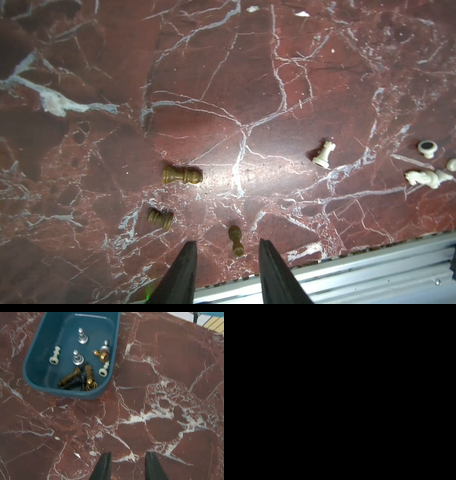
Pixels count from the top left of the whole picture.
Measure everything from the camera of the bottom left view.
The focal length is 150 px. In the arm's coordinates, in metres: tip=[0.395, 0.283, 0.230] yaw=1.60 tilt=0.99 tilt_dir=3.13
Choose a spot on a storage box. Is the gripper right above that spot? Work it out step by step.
Storage box: pixel (78, 393)
Where the gripper would land: (118, 465)
Gap right in the picture ≈ -0.075 m
Gap up in the picture ≈ 0.100 m
Picture right, in the arm's axes = (cos(yaw), sin(yaw)) = (cos(1.60), sin(1.60)) = (-0.029, 1.000)
Picture up, in the arm's axes = (-sin(yaw), cos(yaw)) = (-1.000, -0.029)
Move = gap right * picture right + gap up * picture up = -0.075 * (-0.029, 1.000) + 0.100 * (-1.000, -0.029) = (-0.098, -0.078) m
Target = tip + move = (0.395, 0.283) + (-0.098, -0.078) = (0.297, 0.205) m
Length of the move = sqrt((-0.098)^2 + (-0.078)^2) = 0.125 m
Lined up (within 0.02 m)? 0.125 >= 0.02, so no
